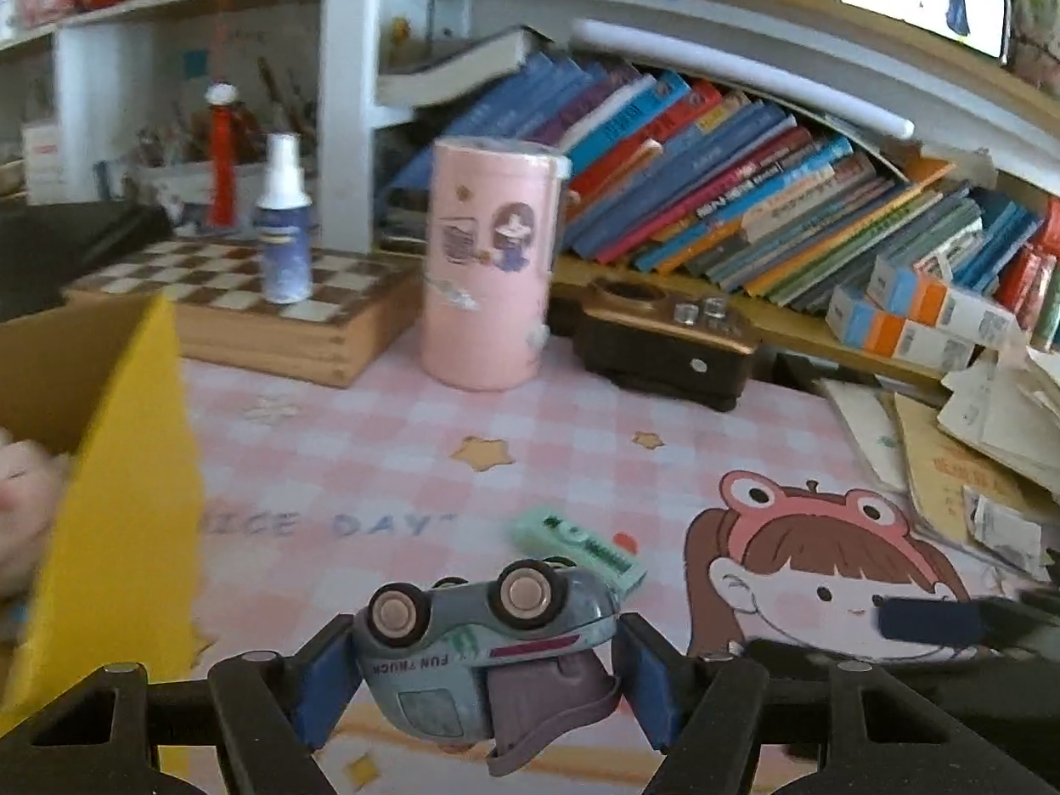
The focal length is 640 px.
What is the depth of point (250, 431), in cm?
36.6
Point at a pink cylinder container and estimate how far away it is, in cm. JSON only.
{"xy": [496, 192], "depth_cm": 34.8}
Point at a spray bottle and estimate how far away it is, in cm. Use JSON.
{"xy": [284, 207], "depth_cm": 36.8}
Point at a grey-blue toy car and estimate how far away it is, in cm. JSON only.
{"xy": [463, 664], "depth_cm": 12.4}
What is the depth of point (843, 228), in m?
0.470
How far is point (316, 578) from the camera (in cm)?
28.0
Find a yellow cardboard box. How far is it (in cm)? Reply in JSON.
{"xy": [81, 380], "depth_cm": 24.9}
